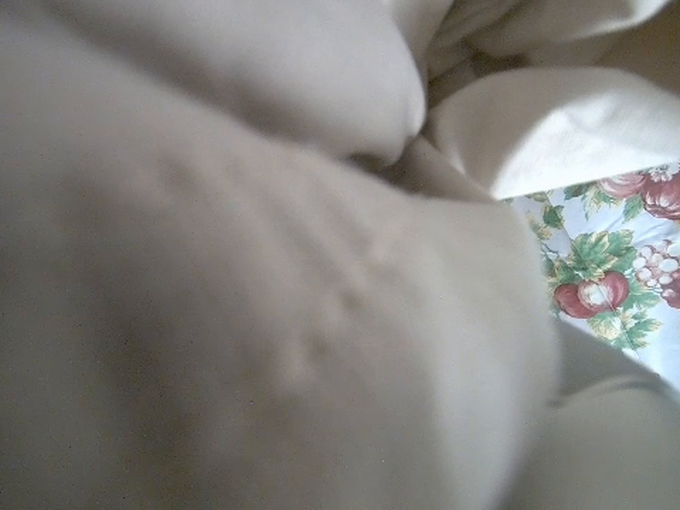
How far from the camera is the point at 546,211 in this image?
499 mm

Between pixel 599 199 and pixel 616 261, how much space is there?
8.8 cm

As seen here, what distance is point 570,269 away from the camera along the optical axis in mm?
501

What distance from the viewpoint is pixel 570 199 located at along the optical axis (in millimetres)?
471

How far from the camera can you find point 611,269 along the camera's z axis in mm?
478

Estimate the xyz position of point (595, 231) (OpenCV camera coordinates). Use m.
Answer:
(0.352, -0.029, 0.469)

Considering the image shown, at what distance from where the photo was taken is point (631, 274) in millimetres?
478

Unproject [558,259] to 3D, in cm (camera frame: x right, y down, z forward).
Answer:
(33.2, 0.8, 51.0)

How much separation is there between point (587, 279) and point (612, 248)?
4.9 centimetres

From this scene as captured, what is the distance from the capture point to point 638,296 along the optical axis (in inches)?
19.12

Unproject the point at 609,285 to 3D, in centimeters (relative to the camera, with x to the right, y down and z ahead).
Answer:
(38.4, 4.1, 48.3)

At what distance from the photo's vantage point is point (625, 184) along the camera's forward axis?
445 mm

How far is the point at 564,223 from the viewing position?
48.4cm

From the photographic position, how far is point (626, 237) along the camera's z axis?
0.465m
